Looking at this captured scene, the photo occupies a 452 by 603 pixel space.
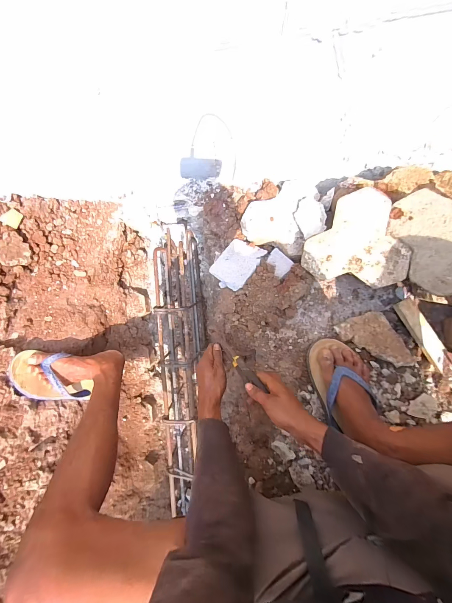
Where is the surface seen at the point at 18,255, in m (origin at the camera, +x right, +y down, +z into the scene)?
(-0.542, -0.121, 0.685)

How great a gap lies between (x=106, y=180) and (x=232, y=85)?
423 mm

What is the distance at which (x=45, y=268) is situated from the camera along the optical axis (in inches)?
29.26

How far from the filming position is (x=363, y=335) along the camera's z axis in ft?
2.127

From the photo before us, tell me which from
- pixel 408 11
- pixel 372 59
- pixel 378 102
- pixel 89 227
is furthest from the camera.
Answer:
pixel 89 227

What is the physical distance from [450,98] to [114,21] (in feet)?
2.002

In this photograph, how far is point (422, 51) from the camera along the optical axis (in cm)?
46.6

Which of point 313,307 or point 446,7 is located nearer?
point 446,7

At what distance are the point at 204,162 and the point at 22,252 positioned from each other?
522 millimetres

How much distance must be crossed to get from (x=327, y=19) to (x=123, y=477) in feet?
3.596

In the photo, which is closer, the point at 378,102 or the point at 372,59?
the point at 372,59

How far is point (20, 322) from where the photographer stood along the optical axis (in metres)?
0.706

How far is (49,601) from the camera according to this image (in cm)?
32.7

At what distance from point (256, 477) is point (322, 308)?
1.298 ft

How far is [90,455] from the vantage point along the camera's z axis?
19.23 inches

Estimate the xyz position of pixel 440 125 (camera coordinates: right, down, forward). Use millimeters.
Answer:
(457, -384, 651)

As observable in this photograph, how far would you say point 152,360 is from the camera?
963 millimetres

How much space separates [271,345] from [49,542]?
19.80 inches

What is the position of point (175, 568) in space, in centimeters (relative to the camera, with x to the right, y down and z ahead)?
(-6.3, 31.1, 34.0)

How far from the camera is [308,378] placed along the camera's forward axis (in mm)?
646

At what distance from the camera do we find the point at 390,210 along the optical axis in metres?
0.585

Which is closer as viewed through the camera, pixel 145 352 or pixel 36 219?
pixel 36 219

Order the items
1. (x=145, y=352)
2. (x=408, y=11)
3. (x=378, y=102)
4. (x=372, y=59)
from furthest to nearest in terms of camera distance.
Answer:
1. (x=145, y=352)
2. (x=378, y=102)
3. (x=372, y=59)
4. (x=408, y=11)
